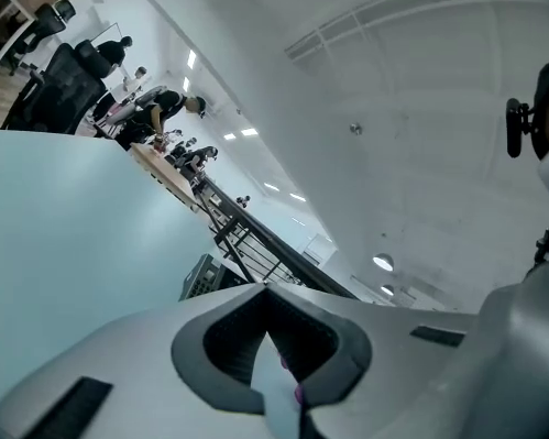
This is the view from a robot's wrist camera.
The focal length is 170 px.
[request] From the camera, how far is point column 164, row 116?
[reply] 149.7 centimetres.
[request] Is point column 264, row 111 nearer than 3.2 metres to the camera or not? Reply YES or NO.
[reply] YES.
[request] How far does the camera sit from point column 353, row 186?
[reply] 330.2 centimetres.
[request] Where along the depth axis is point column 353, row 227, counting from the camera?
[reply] 415.5 centimetres.
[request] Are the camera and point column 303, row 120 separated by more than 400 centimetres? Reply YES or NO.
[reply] NO.
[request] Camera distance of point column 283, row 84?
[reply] 224.6 centimetres.
